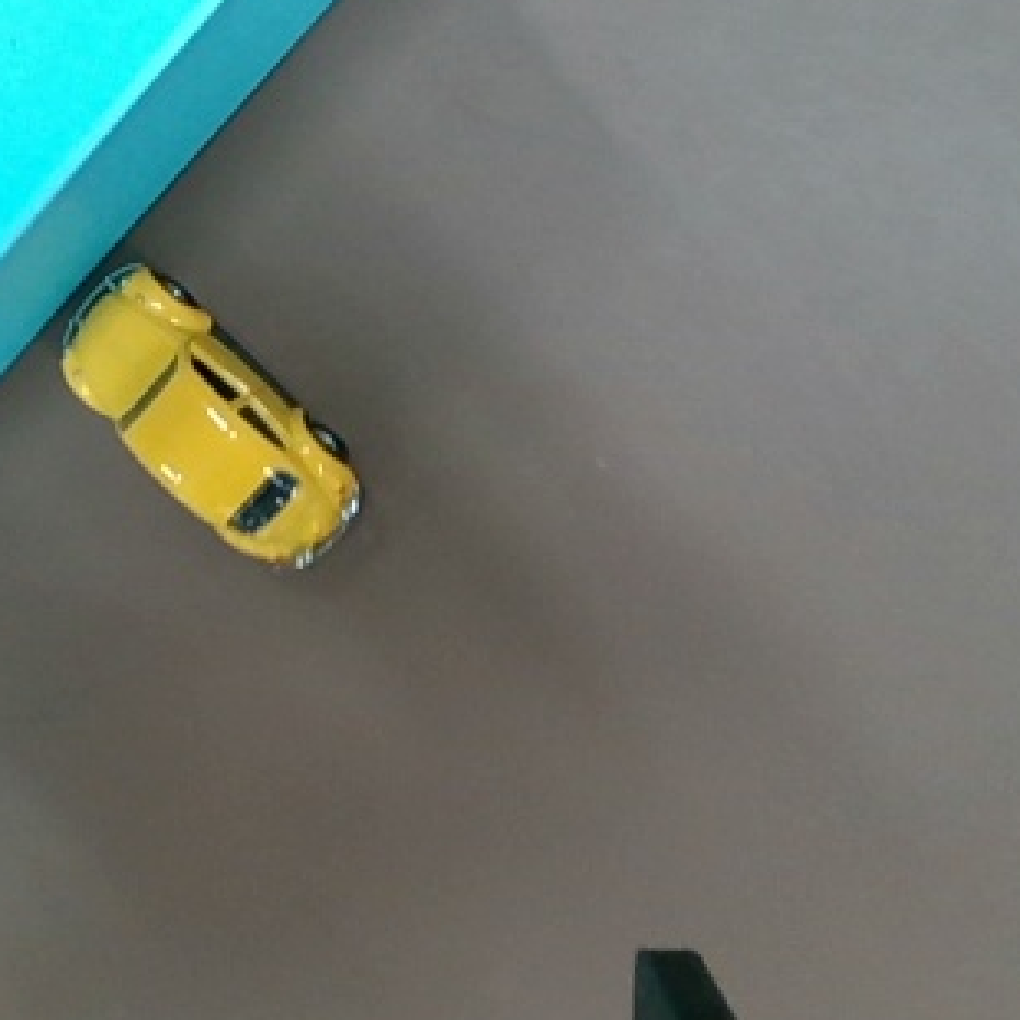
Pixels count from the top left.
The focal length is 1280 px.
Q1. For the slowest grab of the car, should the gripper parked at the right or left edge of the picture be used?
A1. right

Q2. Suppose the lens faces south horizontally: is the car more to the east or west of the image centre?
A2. east

